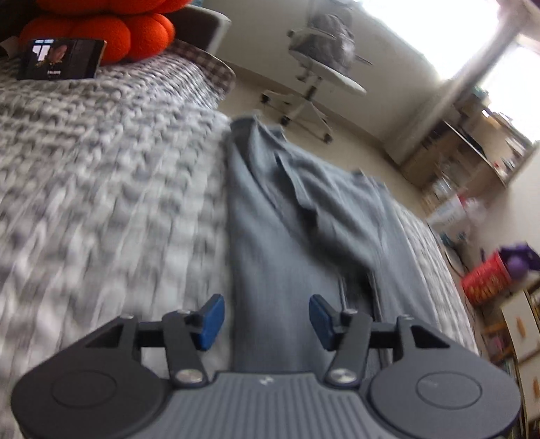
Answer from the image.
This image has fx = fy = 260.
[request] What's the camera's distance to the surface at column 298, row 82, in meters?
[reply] 2.013 m
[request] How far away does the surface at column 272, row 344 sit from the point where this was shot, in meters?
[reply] 0.144 m
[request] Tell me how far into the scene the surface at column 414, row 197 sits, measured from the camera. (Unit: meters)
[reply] 2.010 m
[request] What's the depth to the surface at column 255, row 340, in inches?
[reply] 5.6 in
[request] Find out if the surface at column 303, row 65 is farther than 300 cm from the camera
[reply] No
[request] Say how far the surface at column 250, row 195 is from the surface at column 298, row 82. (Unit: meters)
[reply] 2.135 m
